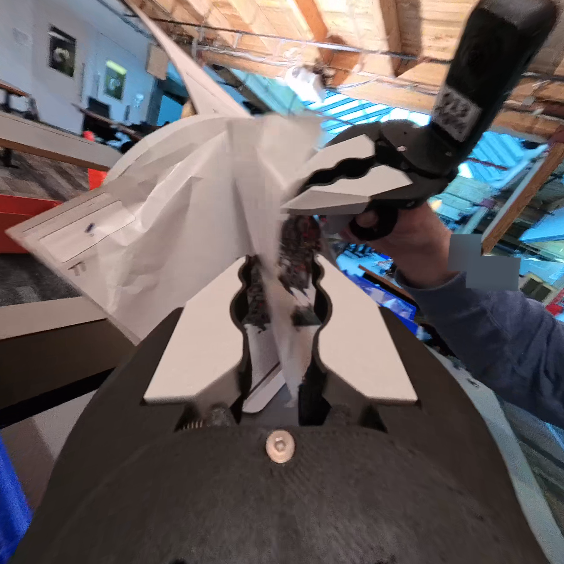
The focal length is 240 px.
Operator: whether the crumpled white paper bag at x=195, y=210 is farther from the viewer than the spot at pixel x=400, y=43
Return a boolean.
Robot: False
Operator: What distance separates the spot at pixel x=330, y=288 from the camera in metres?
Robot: 0.10 meters
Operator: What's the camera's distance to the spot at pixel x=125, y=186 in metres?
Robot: 0.17 meters
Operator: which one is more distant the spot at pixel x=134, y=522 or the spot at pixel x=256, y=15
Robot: The spot at pixel x=256, y=15
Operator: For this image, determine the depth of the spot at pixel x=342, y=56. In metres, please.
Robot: 4.19 meters
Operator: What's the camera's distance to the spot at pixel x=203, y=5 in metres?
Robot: 4.47 meters
